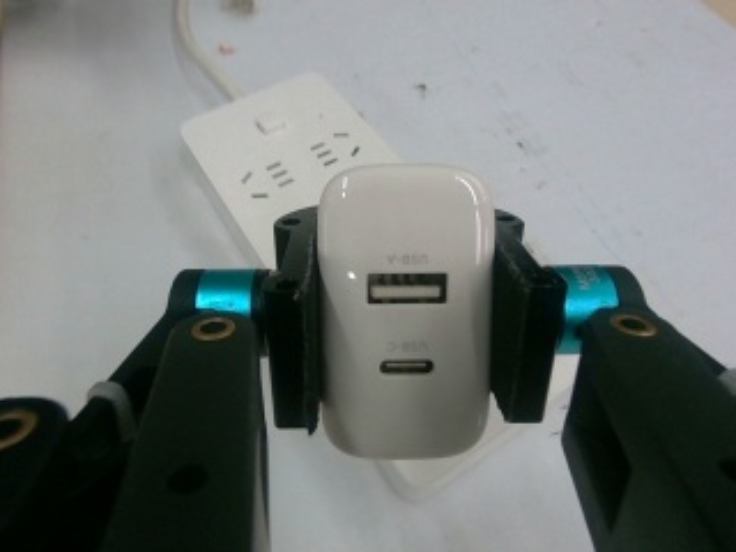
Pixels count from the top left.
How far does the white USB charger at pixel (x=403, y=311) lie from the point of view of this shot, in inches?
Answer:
3.7 in
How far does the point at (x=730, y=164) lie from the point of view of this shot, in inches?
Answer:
11.7 in
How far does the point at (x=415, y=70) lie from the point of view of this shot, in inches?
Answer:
13.1 in
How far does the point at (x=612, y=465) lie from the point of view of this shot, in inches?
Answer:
2.8 in
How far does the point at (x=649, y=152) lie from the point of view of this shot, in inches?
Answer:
11.8 in
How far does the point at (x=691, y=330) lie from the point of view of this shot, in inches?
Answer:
9.4 in
